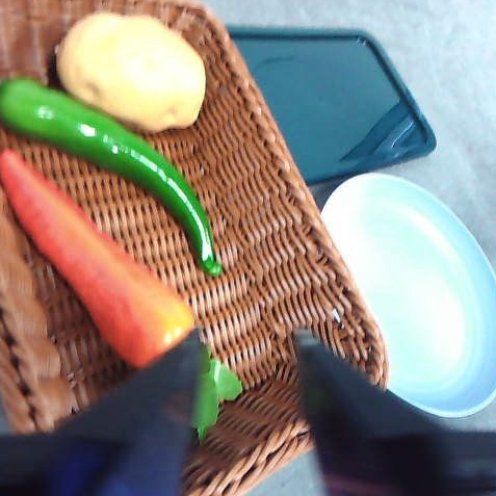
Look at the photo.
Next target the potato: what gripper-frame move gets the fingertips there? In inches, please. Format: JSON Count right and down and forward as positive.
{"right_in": -2.8, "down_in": -2.9, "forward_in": 7.6}
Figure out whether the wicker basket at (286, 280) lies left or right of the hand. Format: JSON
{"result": "right"}
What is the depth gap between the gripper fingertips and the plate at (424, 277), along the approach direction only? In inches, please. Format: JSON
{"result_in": 11.0}
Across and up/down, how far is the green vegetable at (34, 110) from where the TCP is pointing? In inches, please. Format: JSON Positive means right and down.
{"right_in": -4.7, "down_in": -2.0}
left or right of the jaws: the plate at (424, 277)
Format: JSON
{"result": "right"}
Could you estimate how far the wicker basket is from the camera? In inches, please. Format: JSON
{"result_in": 12.2}
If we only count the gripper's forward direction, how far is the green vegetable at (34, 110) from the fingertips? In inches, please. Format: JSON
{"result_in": 6.5}
